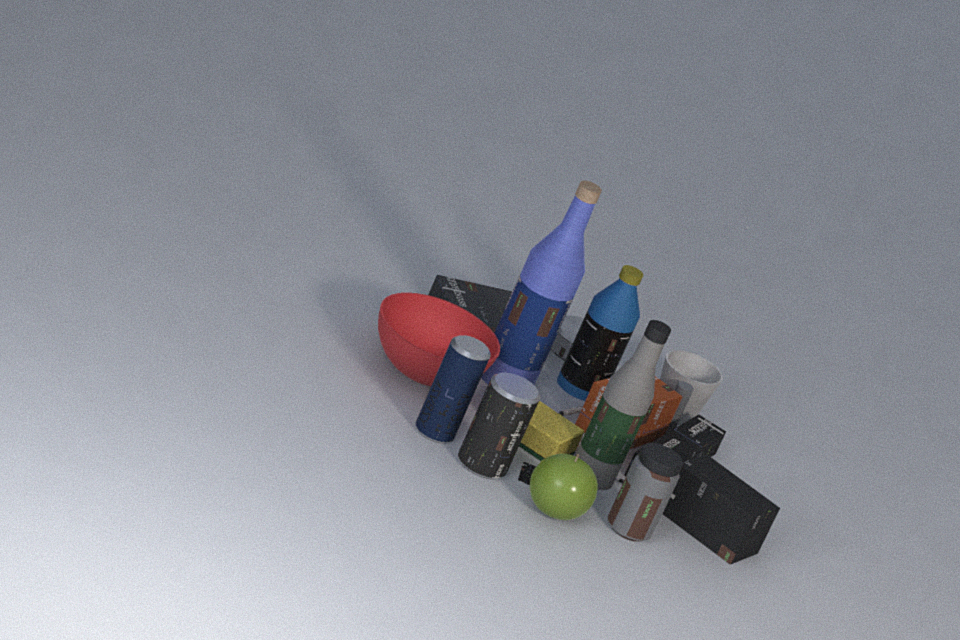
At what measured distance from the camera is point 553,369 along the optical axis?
16.226 ft

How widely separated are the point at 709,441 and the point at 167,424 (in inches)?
31.24

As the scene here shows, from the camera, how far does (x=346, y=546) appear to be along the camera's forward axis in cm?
434.2

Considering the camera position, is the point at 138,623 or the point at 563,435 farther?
the point at 563,435

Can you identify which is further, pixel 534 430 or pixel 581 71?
pixel 581 71

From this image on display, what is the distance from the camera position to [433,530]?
4.45m

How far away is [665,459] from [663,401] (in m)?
0.25

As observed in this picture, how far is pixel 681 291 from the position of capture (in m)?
5.32

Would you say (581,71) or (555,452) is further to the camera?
(581,71)

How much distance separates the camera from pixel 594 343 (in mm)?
4863

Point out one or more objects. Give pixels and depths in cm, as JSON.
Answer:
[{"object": "bowl", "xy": [426, 333], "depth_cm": 484.3}]

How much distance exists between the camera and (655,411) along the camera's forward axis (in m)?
4.82

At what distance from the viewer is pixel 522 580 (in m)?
4.43

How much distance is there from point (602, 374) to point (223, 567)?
0.85 m

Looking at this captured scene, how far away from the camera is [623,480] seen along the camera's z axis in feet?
15.52

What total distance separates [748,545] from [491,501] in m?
0.34

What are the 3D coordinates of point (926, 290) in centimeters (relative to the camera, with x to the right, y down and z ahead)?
(68.2, -4.5, 565.7)

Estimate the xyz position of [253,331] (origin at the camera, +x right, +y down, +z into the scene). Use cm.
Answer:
(-28.9, 1.5, 471.8)
